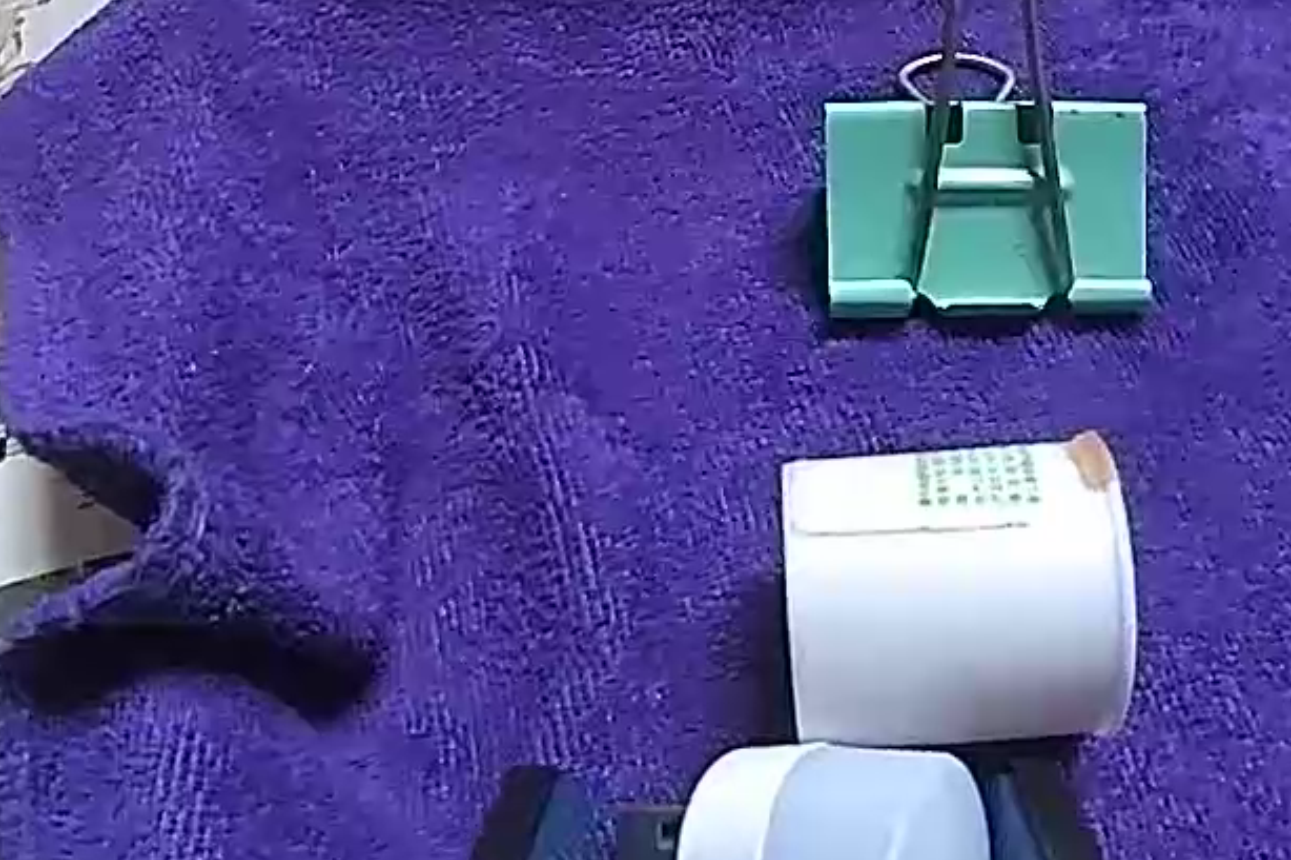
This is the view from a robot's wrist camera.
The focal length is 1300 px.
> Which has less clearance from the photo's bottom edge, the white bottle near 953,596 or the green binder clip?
The white bottle.
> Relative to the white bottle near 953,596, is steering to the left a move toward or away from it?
Away from.
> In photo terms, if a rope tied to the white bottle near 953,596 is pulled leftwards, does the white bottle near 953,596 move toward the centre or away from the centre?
Toward the centre.
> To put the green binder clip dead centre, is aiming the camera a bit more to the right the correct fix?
Yes.
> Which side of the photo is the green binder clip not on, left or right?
Left.
